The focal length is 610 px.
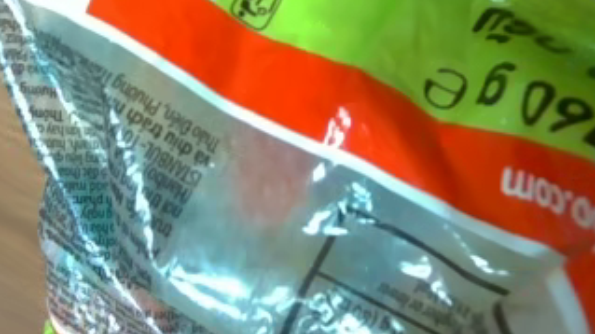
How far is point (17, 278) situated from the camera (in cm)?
24.9

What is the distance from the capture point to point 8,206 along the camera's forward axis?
24.1 centimetres

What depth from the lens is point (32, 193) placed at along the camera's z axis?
9.13 inches

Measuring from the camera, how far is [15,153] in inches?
9.10
